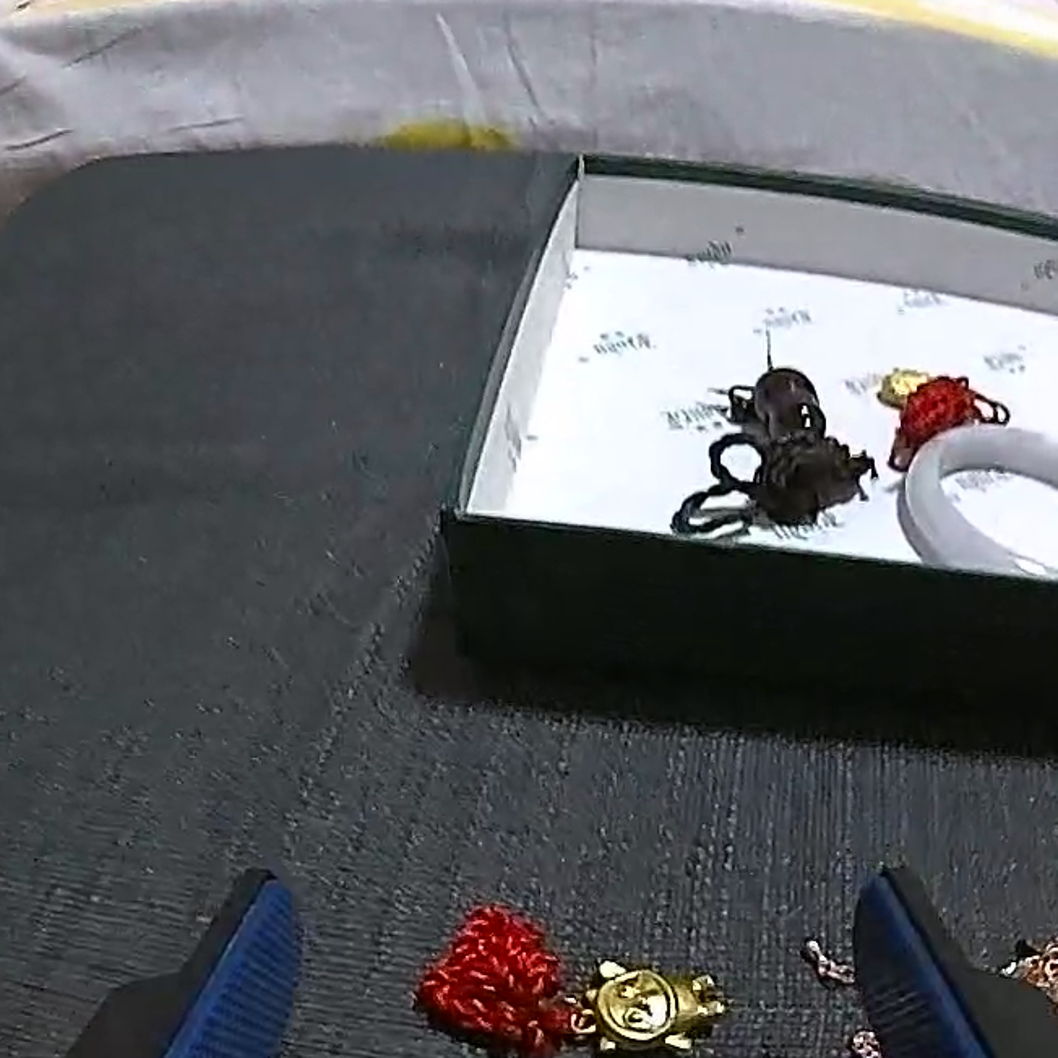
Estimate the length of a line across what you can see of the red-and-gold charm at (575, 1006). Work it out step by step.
True span ≈ 3.9 cm
Edges: (437, 959), (692, 1046)
Apparent span = √((692 − 437)² + (1046 − 959)²) = 269 px
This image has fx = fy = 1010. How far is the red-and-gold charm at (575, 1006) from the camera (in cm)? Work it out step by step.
Distance from the camera = focal length × true span / apparent span = 1010 × 3.9 / 269 = 14.6 cm
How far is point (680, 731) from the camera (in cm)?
18.0
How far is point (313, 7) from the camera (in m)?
0.48
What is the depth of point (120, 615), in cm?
19.4
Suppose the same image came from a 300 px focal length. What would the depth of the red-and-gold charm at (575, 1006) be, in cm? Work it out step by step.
Distance from the camera = focal length × true span / apparent span = 300 × 3.9 / 269 = 4.3 cm
